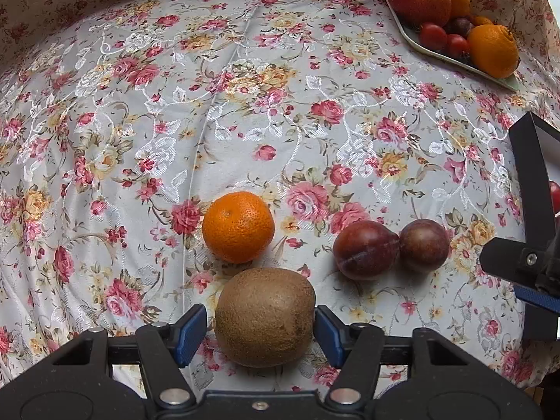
Question: Is the red tomato seen at <432, 35> a place that the kiwi reaches by moving closer to the camera or farther from the camera?
A. closer B. farther
Answer: B. farther

Question: From the camera's view, to reach the mandarin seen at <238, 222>, which way must the red tomato seen at <432, 35> travel horizontally?
A. right B. left
Answer: B. left

Question: Across the image, toward the red tomato seen at <432, 35>, which way does the kiwi need to go? Left or right?
A. right B. left
Answer: A. right

Question: width of the mandarin more than 0.089 meters?
A. Yes B. No
Answer: B. No

Question: As seen in the frame, should the mandarin be carried up or down to reach the kiwi?
A. up B. down
Answer: B. down

Question: From this view, does the kiwi appear wider than 0.08 meters?
A. Yes B. No
Answer: B. No

Question: In this photo, would you say the red tomato seen at <432, 35> is down or up from the mandarin?
A. down B. up
Answer: B. up

